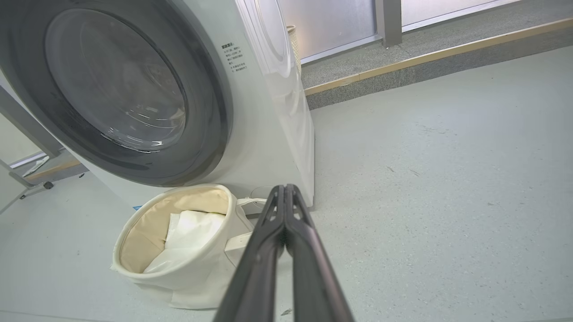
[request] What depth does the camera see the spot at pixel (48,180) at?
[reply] approx. 174.5 cm
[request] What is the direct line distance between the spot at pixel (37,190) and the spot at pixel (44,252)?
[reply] approx. 122.0 cm
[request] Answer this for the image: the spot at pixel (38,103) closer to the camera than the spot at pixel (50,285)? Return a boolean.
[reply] true
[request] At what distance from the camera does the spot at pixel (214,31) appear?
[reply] approx. 36.5 cm
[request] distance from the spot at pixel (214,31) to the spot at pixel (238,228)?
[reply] approx. 38.8 cm
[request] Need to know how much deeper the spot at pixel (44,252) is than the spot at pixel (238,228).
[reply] approx. 51.7 cm
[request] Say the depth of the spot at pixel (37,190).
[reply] approx. 177.5 cm
